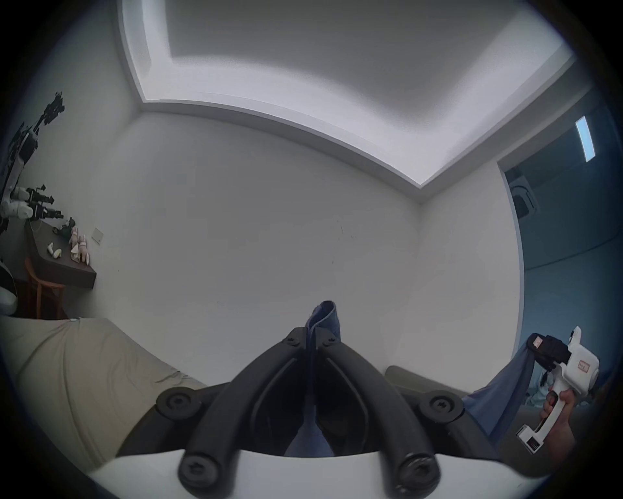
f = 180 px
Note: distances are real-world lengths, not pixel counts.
* **dist the point at (x=255, y=205) to the point at (x=240, y=93):** 107 cm
* **the point at (x=364, y=333) range from camera:** 110 cm
* **the point at (x=196, y=370)/the point at (x=240, y=93) closer to camera:** The point at (x=196, y=370)
* **estimated depth of the point at (x=262, y=164):** 125 cm
* **the point at (x=255, y=205) distance from lens:** 116 cm
* **depth at the point at (x=433, y=233):** 124 cm
* **the point at (x=398, y=267) depth value:** 128 cm
* **true distance the point at (x=196, y=370) to the point at (x=364, y=333):** 110 cm
